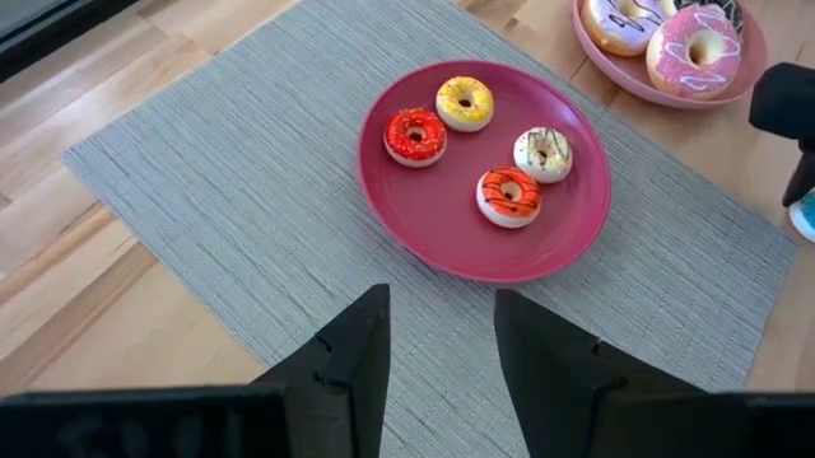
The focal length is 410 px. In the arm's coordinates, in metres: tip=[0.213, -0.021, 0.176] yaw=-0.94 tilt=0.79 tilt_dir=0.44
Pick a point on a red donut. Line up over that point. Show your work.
Red donut: pixel (414, 132)
Going straight down, the gripper lands at: (373, 377)
Error right in the image ≈ 0.025 m
Error up in the image ≈ 0.191 m
Image right, in the arm's axes = (cos(yaw), sin(yaw)) = (cos(-0.94), sin(-0.94)) = (0.590, -0.808)
Image up, in the arm's axes = (-sin(yaw), cos(yaw)) = (0.808, 0.590)
Move = error right × image right + error up × image up = 0.025 × (0.590, -0.808) + 0.191 × (0.808, 0.590) = (0.169, 0.092) m
Target = tip + move = (0.213, -0.021) + (0.169, 0.092) = (0.382, 0.071) m
Distance to move = √(0.169² + 0.092²) = 0.192 m
Lined up to begin with (within 0.02 m)? 0.192 ≥ 0.02, so no
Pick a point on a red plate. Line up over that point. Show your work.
Red plate: pixel (420, 197)
Going straight down, the gripper lands at: (373, 377)
Error right in the image ≈ 0.031 m
Error up in the image ≈ 0.134 m
Image right, in the arm's axes = (cos(yaw), sin(yaw)) = (cos(-0.94), sin(-0.94)) = (0.590, -0.808)
Image up, in the arm's axes = (-sin(yaw), cos(yaw)) = (0.808, 0.590)
Move = error right × image right + error up × image up = 0.031 × (0.590, -0.808) + 0.134 × (0.808, 0.590) = (0.127, 0.054) m
Target = tip + move = (0.213, -0.021) + (0.127, 0.054) = (0.340, 0.033) m
Distance to move = √(0.127² + 0.054²) = 0.138 m
Lined up to begin with (within 0.02 m)? 0.138 ≥ 0.02, so no
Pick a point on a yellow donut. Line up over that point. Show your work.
Yellow donut: pixel (465, 106)
Going straight down, the gripper lands at: (373, 377)
Error right in the image ≈ 0.070 m
Error up in the image ≈ 0.224 m
Image right, in the arm's axes = (cos(yaw), sin(yaw)) = (cos(-0.94), sin(-0.94)) = (0.590, -0.808)
Image up, in the arm's axes = (-sin(yaw), cos(yaw)) = (0.808, 0.590)
Move = error right × image right + error up × image up = 0.070 × (0.590, -0.808) + 0.224 × (0.808, 0.590) = (0.222, 0.076) m
Target = tip + move = (0.213, -0.021) + (0.222, 0.076) = (0.435, 0.055) m
Distance to move = √(0.222² + 0.076²) = 0.235 m
Lined up to begin with (within 0.02 m)? 0.235 ≥ 0.02, so no
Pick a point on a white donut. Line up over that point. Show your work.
White donut: pixel (541, 153)
Going straight down, the gripper lands at: (373, 377)
Error right in the image ≈ 0.131 m
Error up in the image ≈ 0.178 m
Image right, in the arm's axes = (cos(yaw), sin(yaw)) = (cos(-0.94), sin(-0.94)) = (0.590, -0.808)
Image up, in the arm's axes = (-sin(yaw), cos(yaw)) = (0.808, 0.590)
Move = error right × image right + error up × image up = 0.131 × (0.590, -0.808) + 0.178 × (0.808, 0.590) = (0.221, -0.001) m
Target = tip + move = (0.213, -0.021) + (0.221, -0.001) = (0.434, -0.022) m
Distance to move = √(0.221² + (-0.001)²) = 0.221 m
Lined up to begin with (within 0.02 m)? 0.221 ≥ 0.02, so no
